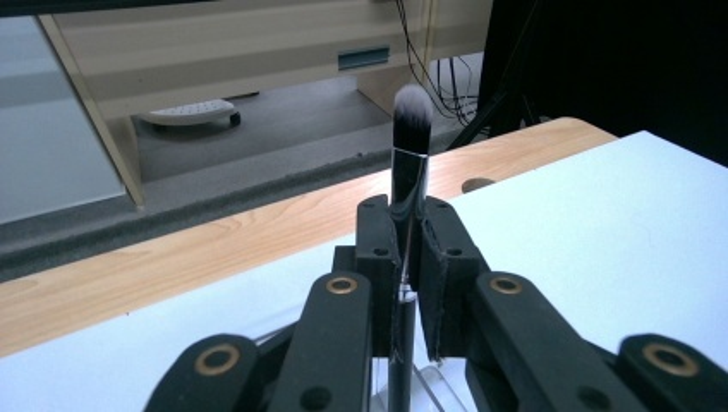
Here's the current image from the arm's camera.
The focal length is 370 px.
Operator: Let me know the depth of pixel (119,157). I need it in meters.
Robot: approx. 1.205 m
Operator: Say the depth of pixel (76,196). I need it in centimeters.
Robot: approx. 119.6 cm
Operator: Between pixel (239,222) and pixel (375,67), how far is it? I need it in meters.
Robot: approx. 1.256 m
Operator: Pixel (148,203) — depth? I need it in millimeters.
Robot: approx. 1343 mm
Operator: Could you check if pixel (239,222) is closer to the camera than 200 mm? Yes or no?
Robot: no
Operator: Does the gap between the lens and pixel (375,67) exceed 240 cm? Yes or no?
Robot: no
